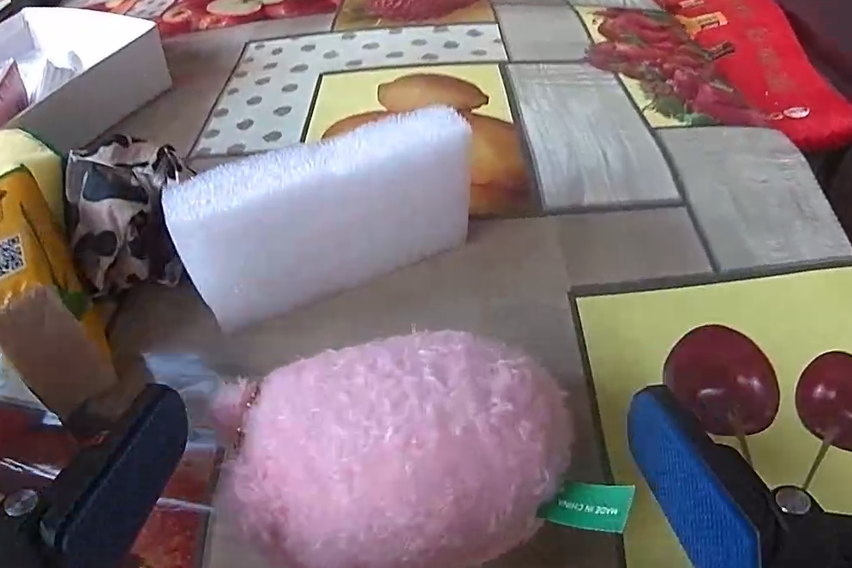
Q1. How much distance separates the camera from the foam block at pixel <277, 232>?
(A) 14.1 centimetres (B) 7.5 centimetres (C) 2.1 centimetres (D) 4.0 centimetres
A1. A

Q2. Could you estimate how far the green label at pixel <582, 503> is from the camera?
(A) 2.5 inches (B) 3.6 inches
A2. B

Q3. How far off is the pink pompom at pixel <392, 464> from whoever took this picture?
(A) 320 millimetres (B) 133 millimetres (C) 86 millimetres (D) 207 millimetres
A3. C

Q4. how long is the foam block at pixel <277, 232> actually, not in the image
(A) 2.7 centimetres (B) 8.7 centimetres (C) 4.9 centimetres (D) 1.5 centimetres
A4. B

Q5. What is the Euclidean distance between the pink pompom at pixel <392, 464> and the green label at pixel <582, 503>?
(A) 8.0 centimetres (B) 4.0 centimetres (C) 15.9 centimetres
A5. B

